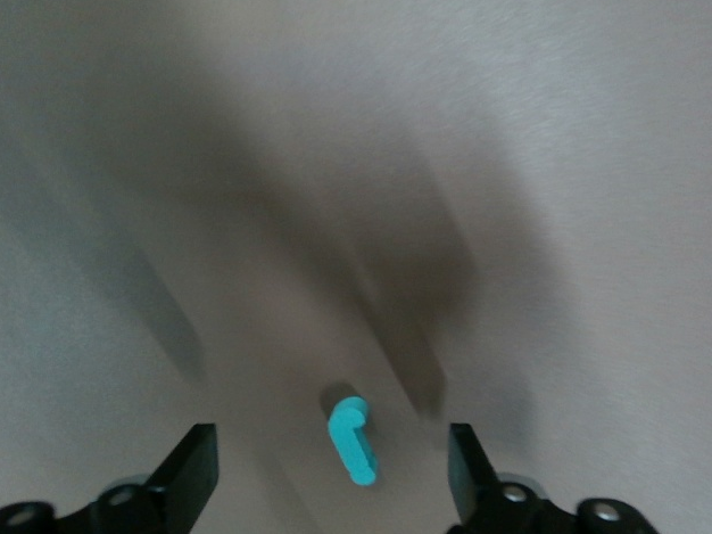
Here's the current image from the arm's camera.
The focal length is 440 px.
Question: Let me know the depth of the spot at 287,103. No need to be exact. Don't use digits.
Answer: five inches

Question: Camera-to-spot at 152,63 range? No need to be exact. Don't use digits.
Answer: six inches

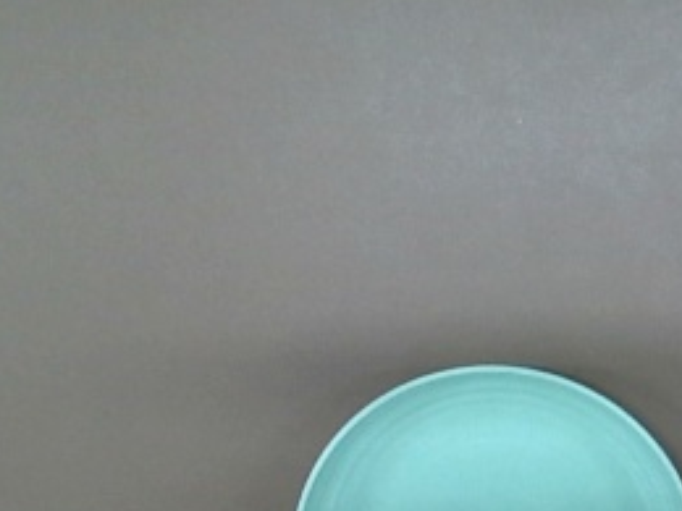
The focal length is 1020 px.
Question: Let me know the depth of the spot at 662,87. No need to be exact. Don't use digits.
Answer: eighteen inches

Question: Camera-to-spot at 35,284 range? No need to be exact. Don't use digits.
Answer: twenty-two inches

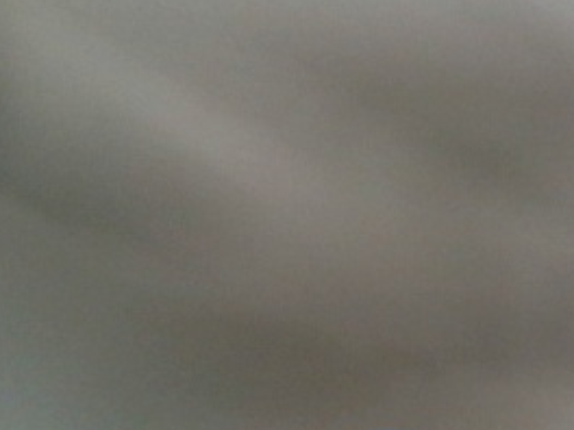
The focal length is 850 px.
Question: Let me know the depth of the spot at 525,335. No need to be exact. Don't use digits.
Answer: nine inches

Question: Camera-to-spot at 151,107 range? No need to be exact. Don't use digits.
Answer: nine inches

